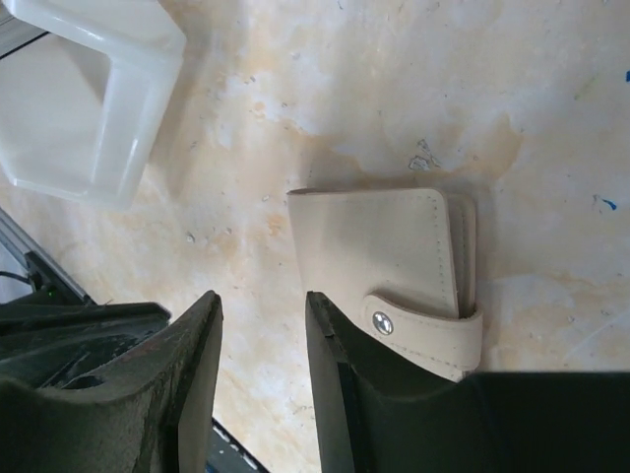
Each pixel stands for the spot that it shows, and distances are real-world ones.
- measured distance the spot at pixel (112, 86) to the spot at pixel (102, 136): 3.4 cm.
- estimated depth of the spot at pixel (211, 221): 25.7 cm.
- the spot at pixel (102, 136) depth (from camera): 21.7 cm.
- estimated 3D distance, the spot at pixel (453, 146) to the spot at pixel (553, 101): 3.2 cm.
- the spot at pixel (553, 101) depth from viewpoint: 13.0 cm.
